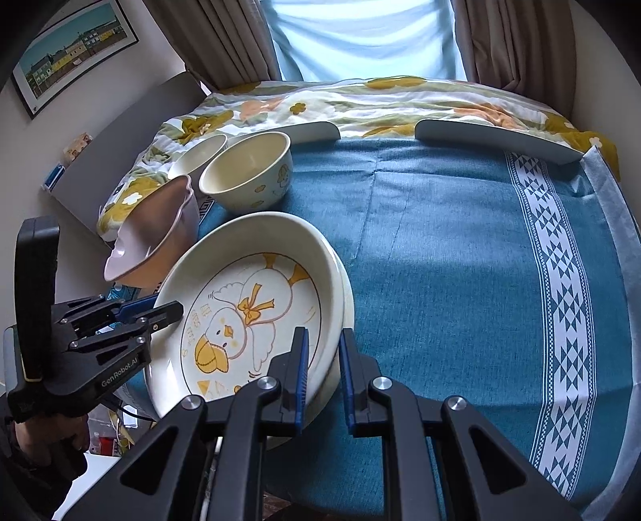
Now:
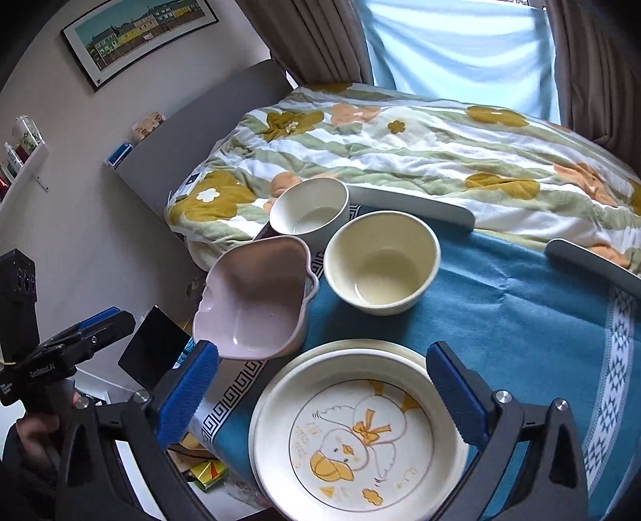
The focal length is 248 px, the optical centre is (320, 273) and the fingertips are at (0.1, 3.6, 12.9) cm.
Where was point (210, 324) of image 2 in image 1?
[121, 265]
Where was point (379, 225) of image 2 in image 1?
[248, 148]
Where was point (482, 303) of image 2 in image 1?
[353, 183]
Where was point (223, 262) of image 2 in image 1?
[131, 217]
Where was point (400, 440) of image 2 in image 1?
[282, 319]
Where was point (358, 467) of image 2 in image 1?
[234, 354]
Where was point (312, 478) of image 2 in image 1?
[194, 369]
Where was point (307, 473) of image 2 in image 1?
[190, 362]
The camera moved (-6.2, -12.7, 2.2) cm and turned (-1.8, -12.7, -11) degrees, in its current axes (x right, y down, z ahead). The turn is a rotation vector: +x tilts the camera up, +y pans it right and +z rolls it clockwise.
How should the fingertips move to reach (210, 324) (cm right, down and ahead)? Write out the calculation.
Match in image 1: (121, 265)
Lens distortion: too large to triangulate
Depth by eye: about 27.2 cm
Right of the camera: about -13.2 cm
Down from the camera: about 6.2 cm
From the fingertips = (right, down, depth) - fingertips = (-13.2, 6.2, 27.2) - (0.1, 3.6, 12.9) = (-13.3, 2.6, 14.3) cm
If I closed now, would that point be between the fingertips? no
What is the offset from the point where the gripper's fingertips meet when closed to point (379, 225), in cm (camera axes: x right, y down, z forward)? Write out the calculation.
Match in image 1: (248, 148)
Lens distortion: too large to triangulate
Depth by eye: about 27.1 cm
Right of the camera: about 6.7 cm
Down from the camera: about -5.3 cm
From the fingertips = (right, down, depth) - fingertips = (6.7, -5.3, 27.1) - (0.1, 3.6, 12.9) = (6.6, -8.9, 14.2) cm
If I closed now, would that point be between the fingertips? no
